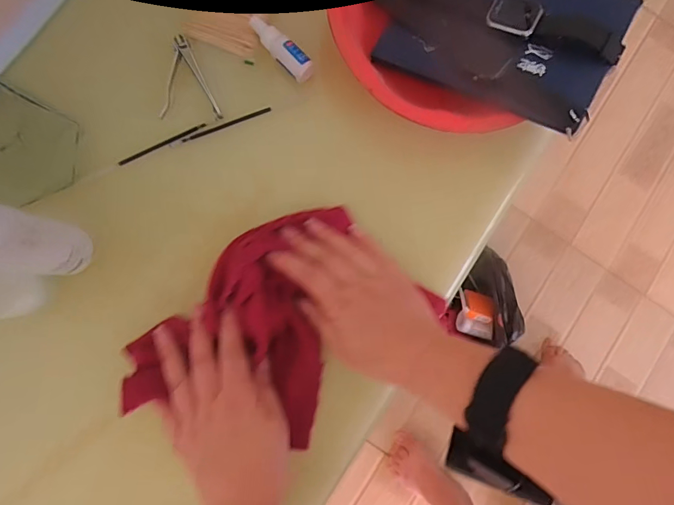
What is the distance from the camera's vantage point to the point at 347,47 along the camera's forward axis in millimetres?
343

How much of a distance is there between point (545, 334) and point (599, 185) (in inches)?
14.24

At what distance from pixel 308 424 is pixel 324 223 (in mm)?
168

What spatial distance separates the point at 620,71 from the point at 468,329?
27.83 inches

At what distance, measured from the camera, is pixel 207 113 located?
0.369 meters

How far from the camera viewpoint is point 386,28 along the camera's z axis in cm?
37.6

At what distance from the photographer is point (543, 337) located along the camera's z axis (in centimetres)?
93.4

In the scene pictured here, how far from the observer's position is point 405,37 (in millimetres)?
372

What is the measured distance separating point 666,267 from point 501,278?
427mm

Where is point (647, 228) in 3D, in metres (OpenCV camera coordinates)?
(0.700, -0.053, 0.980)

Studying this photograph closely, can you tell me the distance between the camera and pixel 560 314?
94.6 centimetres

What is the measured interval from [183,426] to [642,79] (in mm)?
1211

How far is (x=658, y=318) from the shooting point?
955mm

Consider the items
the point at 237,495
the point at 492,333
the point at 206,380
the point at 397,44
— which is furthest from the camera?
the point at 492,333

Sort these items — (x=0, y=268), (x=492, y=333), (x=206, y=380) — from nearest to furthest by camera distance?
(x=0, y=268) → (x=206, y=380) → (x=492, y=333)

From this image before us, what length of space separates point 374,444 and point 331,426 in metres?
0.586

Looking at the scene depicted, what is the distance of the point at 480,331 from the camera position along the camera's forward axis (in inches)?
34.62

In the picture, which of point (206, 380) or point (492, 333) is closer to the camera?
point (206, 380)

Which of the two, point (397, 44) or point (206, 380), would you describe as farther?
point (397, 44)

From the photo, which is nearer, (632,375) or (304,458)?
(304,458)

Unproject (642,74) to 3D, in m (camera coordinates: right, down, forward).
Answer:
(0.718, -0.417, 1.019)

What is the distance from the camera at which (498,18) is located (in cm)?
35.1

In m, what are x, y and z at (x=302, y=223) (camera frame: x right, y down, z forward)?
(-0.029, -0.025, 0.368)
